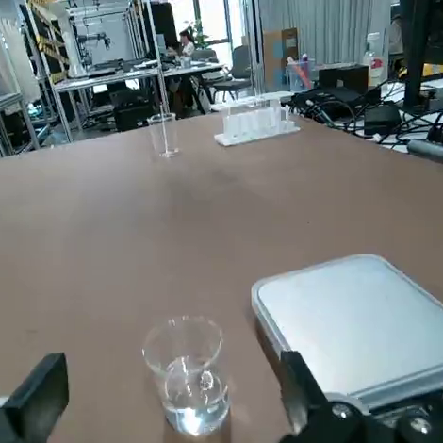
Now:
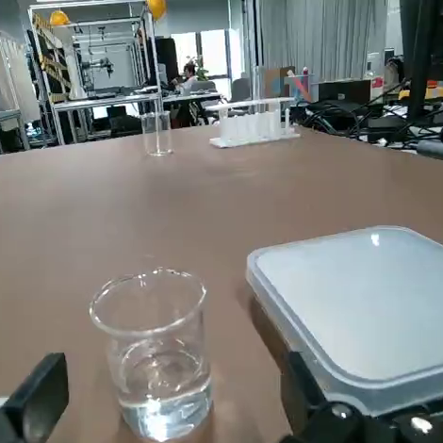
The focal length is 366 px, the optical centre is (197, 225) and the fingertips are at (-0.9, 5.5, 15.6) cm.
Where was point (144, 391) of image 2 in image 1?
[182, 400]
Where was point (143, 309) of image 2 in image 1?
[176, 344]
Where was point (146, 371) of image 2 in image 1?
[182, 385]
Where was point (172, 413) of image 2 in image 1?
[203, 416]
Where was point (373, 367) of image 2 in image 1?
[343, 384]
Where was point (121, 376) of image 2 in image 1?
[165, 389]
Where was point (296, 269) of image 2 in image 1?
[291, 299]
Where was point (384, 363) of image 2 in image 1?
[350, 381]
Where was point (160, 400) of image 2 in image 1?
[195, 407]
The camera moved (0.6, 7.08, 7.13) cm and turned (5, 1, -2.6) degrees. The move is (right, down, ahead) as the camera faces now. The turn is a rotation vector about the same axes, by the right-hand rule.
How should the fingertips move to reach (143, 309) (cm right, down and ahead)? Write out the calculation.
Match in image 1: (176, 344)
Lens distortion: small
Without the rotation = (176, 344) rotated by (-5, -1, 2.6) degrees = (162, 379)
Parallax in y = 379 − 309 = 70 px
Pixels from centre = 379 − 225 = 154 px
Depth = (focal length × move down − pixels from centre × move ahead) ÷ parallax = (366 × 7.08 − 154 × 7.13) ÷ 70 = (2591.28 − 1098.02) ÷ 70 = 1493.26 ÷ 70 = 21.3 cm
Right of the camera = (x − centre x) × depth ÷ focal length = (143 − 197) × 21.3 ÷ 366 = -3.1 cm
Down from the camera = (y − centre y) × depth ÷ focal length = (309 − 225) × 21.3 ÷ 366 = 4.9 cm
From the fingertips = (right, down, depth) − fingertips = (-3.1, 4.9, 21.3) − (-0.9, 5.5, 15.6) = (-2.2, -0.6, 5.7) cm
Between the fingers? no
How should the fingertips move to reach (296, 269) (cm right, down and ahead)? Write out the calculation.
Match in image 1: (291, 299)
Lens distortion: small
Without the rotation = (291, 299) rotated by (-5, -1, 2.6) degrees = (282, 337)
Parallax in y = 337 − 269 = 68 px
Pixels from centre = 337 − 225 = 112 px
Depth = (focal length × move down − pixels from centre × move ahead) ÷ parallax = (366 × 7.08 − 112 × 7.13) ÷ 68 = (2591.28 − 798.56) ÷ 68 = 1792.72 ÷ 68 = 26.4 cm
Right of the camera = (x − centre x) × depth ÷ focal length = (296 − 197) × 26.4 ÷ 366 = 7.1 cm
Down from the camera = (y − centre y) × depth ÷ focal length = (269 − 225) × 26.4 ÷ 366 = 3.2 cm
From the fingertips = (right, down, depth) − fingertips = (7.1, 3.2, 26.4) − (-0.9, 5.5, 15.6) = (8.0, -2.3, 10.8) cm
Between the fingers? no
